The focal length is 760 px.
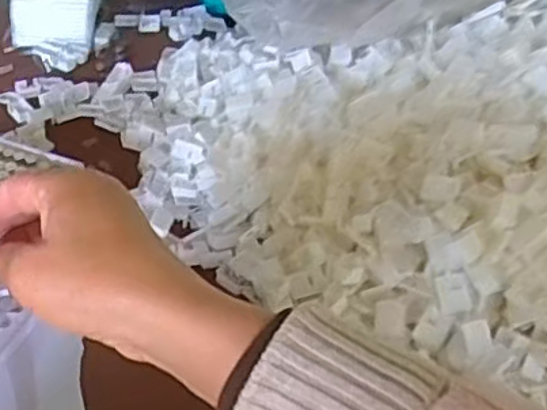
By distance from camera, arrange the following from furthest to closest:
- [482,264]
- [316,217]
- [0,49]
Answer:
[0,49] > [316,217] > [482,264]

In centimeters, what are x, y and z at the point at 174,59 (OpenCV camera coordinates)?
(-11.0, -15.9, 84.9)

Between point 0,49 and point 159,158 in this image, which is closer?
point 159,158

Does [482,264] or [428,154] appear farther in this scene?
[428,154]

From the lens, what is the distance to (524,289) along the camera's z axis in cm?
55.0

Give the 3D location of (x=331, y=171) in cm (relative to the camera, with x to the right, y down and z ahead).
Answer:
(4.2, -2.5, 63.9)

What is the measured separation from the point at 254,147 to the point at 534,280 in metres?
0.238

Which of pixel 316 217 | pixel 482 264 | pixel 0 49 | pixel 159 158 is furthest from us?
pixel 0 49

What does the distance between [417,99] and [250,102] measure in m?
0.144

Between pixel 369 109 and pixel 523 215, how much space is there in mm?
152

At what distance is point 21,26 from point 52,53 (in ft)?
0.165

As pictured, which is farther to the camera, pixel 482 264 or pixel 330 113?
pixel 330 113

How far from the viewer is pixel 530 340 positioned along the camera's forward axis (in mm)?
553

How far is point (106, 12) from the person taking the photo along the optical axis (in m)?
0.960

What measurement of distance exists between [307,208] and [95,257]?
1.150 ft

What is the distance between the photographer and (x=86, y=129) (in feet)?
2.502

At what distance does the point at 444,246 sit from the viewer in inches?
22.27

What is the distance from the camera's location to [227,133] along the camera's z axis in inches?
26.90

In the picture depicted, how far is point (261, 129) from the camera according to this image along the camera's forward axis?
2.235ft

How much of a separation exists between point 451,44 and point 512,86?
0.069 m

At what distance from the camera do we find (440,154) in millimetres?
634

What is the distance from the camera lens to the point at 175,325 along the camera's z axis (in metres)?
0.298

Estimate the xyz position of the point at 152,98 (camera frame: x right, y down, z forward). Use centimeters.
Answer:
(-12.9, -11.3, 81.9)
